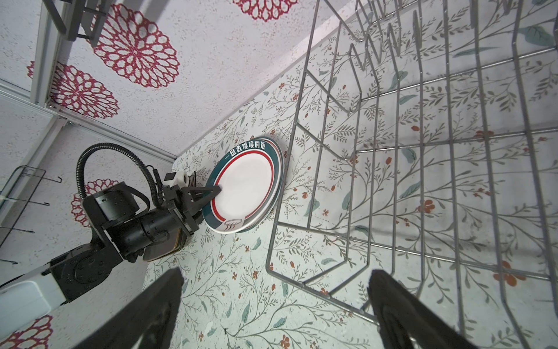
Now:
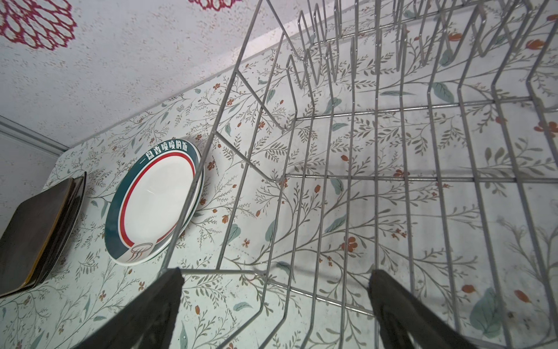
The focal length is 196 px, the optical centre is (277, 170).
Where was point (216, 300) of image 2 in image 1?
[306, 257]
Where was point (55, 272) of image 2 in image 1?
[187, 242]
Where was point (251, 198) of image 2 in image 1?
[325, 176]
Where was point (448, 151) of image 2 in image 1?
[546, 101]
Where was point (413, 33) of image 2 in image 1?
out of view
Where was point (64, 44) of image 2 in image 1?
[173, 80]
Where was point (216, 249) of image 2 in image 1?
[300, 219]
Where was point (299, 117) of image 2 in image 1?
[364, 97]
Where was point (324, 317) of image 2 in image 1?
[404, 268]
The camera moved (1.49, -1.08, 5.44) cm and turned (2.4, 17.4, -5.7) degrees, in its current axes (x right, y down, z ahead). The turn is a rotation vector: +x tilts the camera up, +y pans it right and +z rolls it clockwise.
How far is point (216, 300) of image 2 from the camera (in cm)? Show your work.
Same point in image 1: (306, 257)
Lens distortion: small, but non-square pixels can throw off triangulation
Depth by eye ≈ 23.4 cm
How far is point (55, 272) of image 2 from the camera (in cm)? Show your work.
Same point in image 1: (187, 242)
Lens distortion: small, but non-square pixels can throw off triangulation
Depth by eye ≈ 38.0 cm
